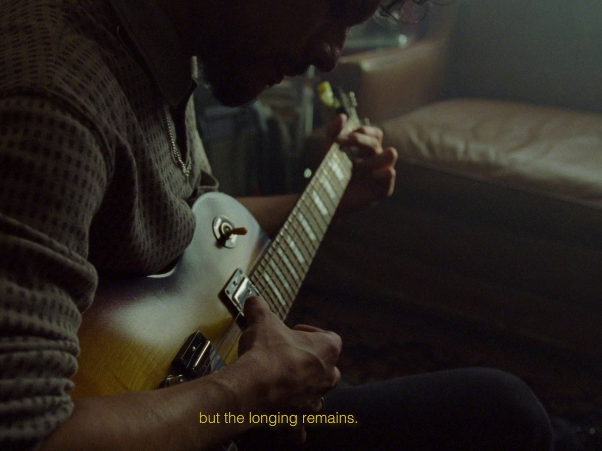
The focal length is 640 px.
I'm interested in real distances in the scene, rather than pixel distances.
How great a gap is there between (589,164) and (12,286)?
143 cm

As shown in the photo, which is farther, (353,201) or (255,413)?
(353,201)

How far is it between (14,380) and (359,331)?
53.9 inches

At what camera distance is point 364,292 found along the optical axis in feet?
6.01

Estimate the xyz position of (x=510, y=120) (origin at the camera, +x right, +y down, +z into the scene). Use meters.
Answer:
(0.59, -0.30, 1.85)

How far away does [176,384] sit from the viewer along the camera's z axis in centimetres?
62

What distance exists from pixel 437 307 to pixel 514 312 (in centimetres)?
20

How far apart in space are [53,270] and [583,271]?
1.34 meters

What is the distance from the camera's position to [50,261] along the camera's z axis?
433 mm

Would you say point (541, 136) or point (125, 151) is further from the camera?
point (541, 136)

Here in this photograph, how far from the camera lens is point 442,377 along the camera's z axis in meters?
0.88

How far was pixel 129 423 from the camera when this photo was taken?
49 cm

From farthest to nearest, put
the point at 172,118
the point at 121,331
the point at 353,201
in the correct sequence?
the point at 353,201
the point at 172,118
the point at 121,331

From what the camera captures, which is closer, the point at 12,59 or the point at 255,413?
the point at 12,59

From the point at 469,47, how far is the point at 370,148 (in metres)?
1.22

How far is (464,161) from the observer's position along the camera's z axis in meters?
1.60

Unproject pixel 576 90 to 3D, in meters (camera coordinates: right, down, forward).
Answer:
(0.86, -0.42, 2.05)

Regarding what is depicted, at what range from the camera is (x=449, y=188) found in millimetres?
1600

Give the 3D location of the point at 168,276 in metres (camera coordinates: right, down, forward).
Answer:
(-0.15, 0.06, 0.72)

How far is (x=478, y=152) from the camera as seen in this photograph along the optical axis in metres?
1.62

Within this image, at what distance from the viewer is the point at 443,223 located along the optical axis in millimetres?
1664

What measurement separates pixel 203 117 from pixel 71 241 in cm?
142

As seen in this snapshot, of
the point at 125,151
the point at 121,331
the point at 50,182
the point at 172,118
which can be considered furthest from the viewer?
the point at 172,118
